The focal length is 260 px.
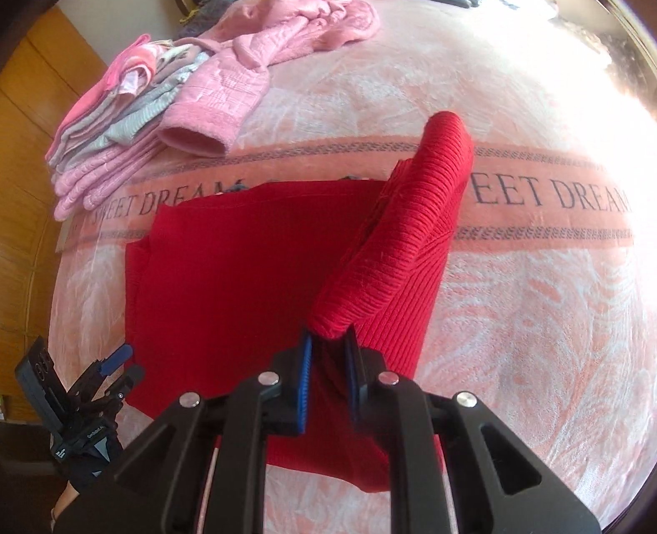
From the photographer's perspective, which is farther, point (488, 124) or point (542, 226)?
point (488, 124)

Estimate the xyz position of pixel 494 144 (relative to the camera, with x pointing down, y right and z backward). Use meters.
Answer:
(-0.150, 0.203, -0.239)

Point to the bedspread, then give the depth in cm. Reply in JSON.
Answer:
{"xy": [535, 328], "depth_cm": 17.3}

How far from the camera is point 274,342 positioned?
20.8 cm

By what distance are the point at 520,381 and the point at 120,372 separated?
1.533ft

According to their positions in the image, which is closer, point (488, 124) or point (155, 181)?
point (488, 124)

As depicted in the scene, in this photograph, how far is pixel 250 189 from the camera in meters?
0.257

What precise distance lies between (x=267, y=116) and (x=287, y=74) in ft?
0.409

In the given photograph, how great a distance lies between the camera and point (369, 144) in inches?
10.54

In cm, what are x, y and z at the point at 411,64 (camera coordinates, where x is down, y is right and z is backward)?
(-33.8, 13.9, -31.1)

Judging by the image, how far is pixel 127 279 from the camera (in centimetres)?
26.6

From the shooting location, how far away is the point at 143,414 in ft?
0.726

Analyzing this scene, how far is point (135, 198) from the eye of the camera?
0.336 meters

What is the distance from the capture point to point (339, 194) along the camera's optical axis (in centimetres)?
22.9

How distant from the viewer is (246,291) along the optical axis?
22.8 cm

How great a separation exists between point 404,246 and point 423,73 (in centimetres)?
38.1

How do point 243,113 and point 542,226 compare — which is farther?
point 243,113

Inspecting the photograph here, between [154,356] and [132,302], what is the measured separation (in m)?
0.084
